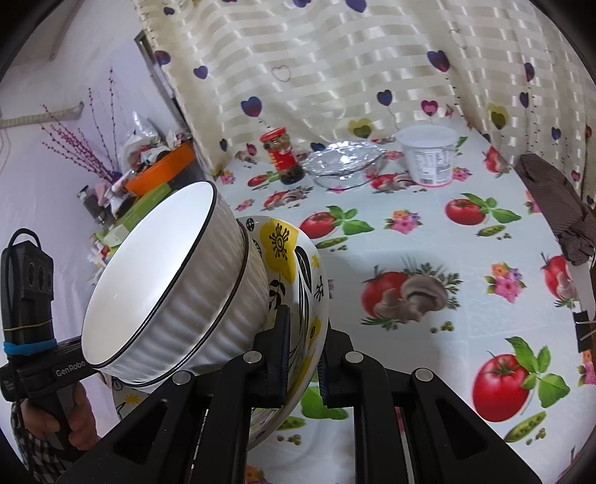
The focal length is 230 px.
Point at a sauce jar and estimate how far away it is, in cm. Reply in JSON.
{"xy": [276, 142], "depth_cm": 47.4}
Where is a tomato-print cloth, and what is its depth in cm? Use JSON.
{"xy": [476, 237], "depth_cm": 23.7}
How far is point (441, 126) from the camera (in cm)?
31.3
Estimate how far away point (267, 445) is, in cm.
16.7
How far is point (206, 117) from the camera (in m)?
0.564
